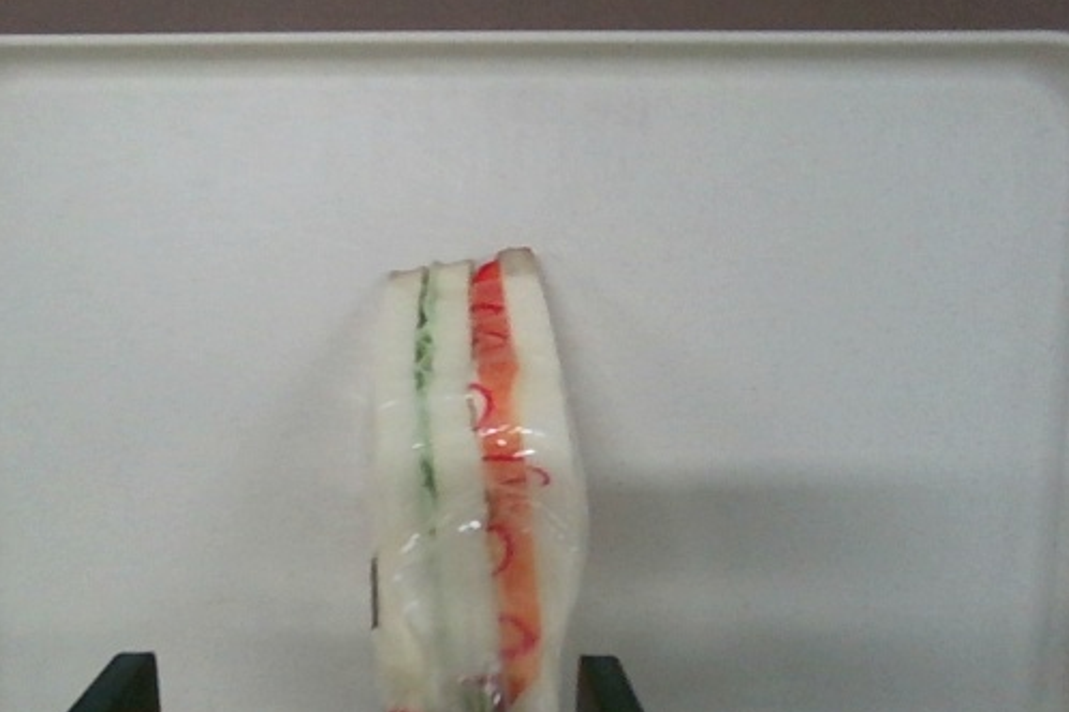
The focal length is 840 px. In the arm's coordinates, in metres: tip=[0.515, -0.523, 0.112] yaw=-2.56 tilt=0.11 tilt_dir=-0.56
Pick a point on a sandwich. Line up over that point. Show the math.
Sandwich: pixel (471, 550)
Spot straight below the gripper: (385, 638)
Offset right in the image: about 0.018 m
Offset up in the image: about 0.019 m
Image right, in the arm's axes = (cos(yaw), sin(yaw)) = (cos(-2.56), sin(-2.56)) = (-0.836, -0.549)
Image up, in the arm's axes = (-sin(yaw), cos(yaw)) = (0.549, -0.836)
Move = offset right * image right + offset up * image up = 0.018 * (-0.836, -0.549) + 0.019 * (0.549, -0.836) = (-0.005, -0.026) m
Goal = tip + move = (0.515, -0.523) + (-0.005, -0.026) = (0.510, -0.549) m
Length of the move = sqrt((-0.005)^2 + (-0.026)^2) = 0.026 m
Lined up to begin with (within 0.02 m)? 0.026 >= 0.02, so no
